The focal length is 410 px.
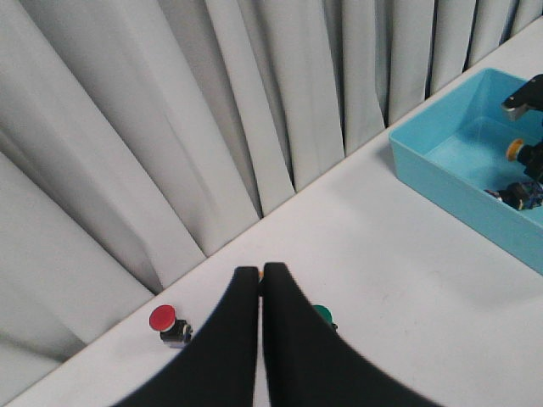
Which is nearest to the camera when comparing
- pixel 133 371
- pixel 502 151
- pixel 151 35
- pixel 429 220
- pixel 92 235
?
pixel 151 35

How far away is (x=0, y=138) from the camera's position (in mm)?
439

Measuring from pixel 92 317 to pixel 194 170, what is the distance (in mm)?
281

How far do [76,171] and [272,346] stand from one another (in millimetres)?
453

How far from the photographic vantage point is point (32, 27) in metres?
0.375

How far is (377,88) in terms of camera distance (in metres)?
0.793

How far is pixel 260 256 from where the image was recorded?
69.9 centimetres

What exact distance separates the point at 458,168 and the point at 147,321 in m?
0.575

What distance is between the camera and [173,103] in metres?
0.498

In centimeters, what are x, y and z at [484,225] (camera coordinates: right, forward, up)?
(30.6, 60.2, -5.8)

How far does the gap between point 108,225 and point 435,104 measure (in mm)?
539

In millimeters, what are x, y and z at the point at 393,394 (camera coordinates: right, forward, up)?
(18, 61, -31)

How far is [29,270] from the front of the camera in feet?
1.695

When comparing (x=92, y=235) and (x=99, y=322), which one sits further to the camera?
(x=99, y=322)

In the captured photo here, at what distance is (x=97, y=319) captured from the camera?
2.126 feet

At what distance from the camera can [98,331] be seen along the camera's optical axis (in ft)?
2.194

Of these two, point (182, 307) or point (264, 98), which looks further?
point (182, 307)

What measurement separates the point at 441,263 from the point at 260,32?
41.8cm

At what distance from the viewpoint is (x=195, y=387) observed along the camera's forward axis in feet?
0.207

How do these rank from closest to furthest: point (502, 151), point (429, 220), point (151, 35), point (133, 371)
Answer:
point (151, 35) → point (133, 371) → point (429, 220) → point (502, 151)

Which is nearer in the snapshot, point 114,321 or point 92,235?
point 92,235

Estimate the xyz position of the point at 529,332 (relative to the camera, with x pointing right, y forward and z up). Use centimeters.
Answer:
(32.1, 52.1, -18.4)

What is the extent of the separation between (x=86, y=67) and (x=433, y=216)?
0.538 meters
